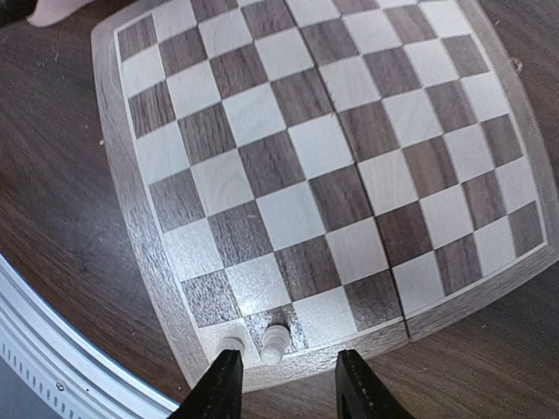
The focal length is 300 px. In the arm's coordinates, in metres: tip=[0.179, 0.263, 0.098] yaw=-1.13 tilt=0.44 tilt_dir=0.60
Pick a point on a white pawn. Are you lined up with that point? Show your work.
White pawn: at (276, 335)
Spot straight below the gripper: (297, 306)
Offset right in the image: about -0.012 m
Offset up in the image: about -0.015 m
Image right, in the arm's axes = (cos(yaw), sin(yaw)) = (cos(-1.13), sin(-1.13)) = (0.427, -0.904)
Image up, in the arm's axes = (-sin(yaw), cos(yaw)) = (0.904, 0.427)
Move = offset right * image right + offset up * image up = -0.012 * (0.427, -0.904) + (-0.015) * (0.904, 0.427) = (-0.019, 0.004) m
Target = tip + move = (0.179, 0.263) + (-0.019, 0.004) = (0.160, 0.267) m
Length of the move = sqrt((-0.019)^2 + 0.004^2) = 0.019 m
Lined up (within 0.02 m)? 0.019 < 0.02, so yes
